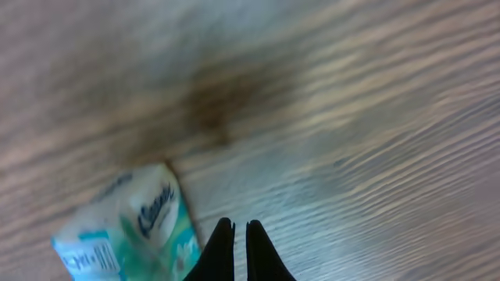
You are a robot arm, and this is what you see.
[request] How much more must the gripper move forward for its fingers to be level with the teal-and-white tissue pack, in cm?
[reply] 2.1 cm
[request] The teal-and-white tissue pack is to the right of the end effector, true? Yes or no?
[reply] No
